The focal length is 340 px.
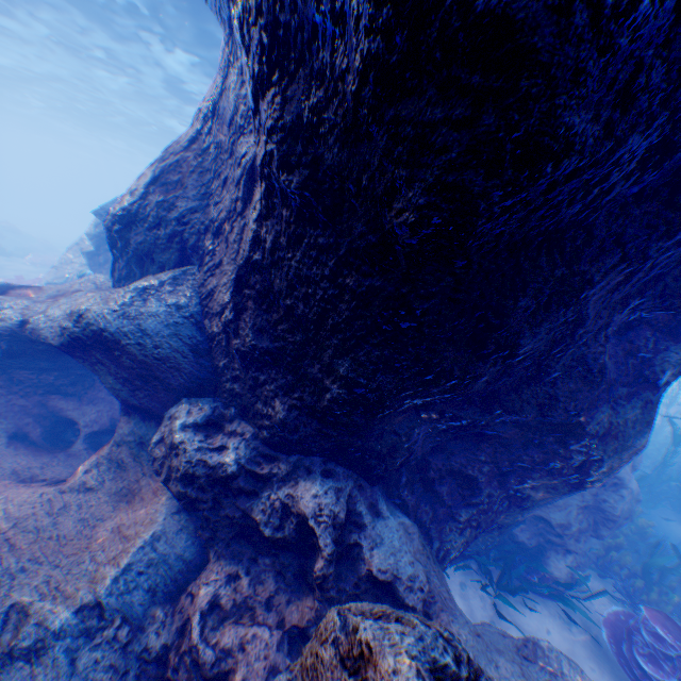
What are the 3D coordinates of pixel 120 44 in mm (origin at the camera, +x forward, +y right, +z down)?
(16922, -10920, -14727)

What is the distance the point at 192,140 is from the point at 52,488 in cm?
539

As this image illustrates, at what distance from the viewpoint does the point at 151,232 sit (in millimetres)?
5297

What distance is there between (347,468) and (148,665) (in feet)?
8.60

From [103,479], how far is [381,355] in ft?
15.5

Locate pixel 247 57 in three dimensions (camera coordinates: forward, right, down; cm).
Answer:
(223, -61, -185)

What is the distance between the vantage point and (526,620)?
5.72 m

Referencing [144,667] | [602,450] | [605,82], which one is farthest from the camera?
[602,450]

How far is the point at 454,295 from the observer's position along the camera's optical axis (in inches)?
86.4

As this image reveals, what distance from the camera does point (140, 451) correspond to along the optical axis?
4984mm

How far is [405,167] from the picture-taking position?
169cm

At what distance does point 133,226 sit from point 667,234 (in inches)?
252

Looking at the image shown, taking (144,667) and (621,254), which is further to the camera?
(144,667)

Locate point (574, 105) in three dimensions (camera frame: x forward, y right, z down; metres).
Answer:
(1.35, 0.93, -0.93)

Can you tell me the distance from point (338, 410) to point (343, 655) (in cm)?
182

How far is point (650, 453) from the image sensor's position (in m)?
14.4

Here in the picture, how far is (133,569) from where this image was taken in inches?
142

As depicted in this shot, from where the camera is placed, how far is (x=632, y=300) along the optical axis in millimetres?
2943

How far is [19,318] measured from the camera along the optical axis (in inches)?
221

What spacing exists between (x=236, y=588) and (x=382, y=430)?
2.29 meters

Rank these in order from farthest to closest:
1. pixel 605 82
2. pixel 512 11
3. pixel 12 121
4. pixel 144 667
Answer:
pixel 12 121 > pixel 144 667 > pixel 605 82 > pixel 512 11

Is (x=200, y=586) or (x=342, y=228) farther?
(x=200, y=586)

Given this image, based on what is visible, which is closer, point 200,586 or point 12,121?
point 200,586
